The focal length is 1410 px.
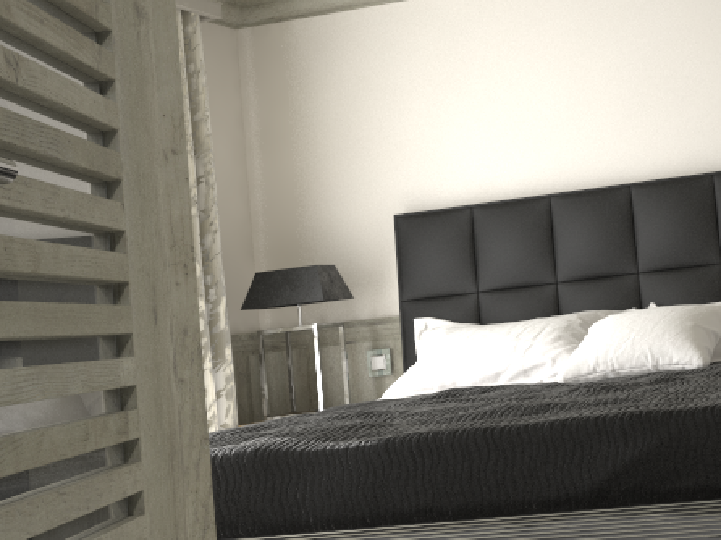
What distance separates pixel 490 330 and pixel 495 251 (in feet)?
1.77

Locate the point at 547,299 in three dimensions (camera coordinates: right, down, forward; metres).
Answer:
(0.85, 0.15, 6.62)

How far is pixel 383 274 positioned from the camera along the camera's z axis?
715 cm

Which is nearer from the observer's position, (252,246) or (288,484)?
(288,484)

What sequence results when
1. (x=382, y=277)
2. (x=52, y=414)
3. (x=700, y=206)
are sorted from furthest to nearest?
1. (x=382, y=277)
2. (x=700, y=206)
3. (x=52, y=414)

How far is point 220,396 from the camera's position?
6.86 metres

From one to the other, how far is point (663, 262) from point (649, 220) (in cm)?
21

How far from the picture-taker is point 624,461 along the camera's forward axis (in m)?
3.59

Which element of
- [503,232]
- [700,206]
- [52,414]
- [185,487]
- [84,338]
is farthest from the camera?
[503,232]

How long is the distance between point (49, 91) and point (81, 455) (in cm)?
42

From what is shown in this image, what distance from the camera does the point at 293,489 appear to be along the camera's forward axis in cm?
404

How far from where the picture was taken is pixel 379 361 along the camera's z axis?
713 centimetres

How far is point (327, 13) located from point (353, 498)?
3.85 metres

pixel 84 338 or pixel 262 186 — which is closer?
pixel 84 338

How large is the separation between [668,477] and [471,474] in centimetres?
54

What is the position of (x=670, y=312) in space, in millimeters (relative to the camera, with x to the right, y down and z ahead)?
(1220, 184, 5612)

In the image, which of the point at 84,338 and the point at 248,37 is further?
the point at 248,37

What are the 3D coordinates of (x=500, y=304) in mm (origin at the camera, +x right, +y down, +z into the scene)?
(645, 168, 6717)

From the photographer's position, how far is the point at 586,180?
263 inches

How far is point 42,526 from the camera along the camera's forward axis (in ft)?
5.16

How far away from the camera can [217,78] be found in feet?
24.1

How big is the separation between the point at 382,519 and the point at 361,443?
0.21 metres

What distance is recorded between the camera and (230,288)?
7.27 metres
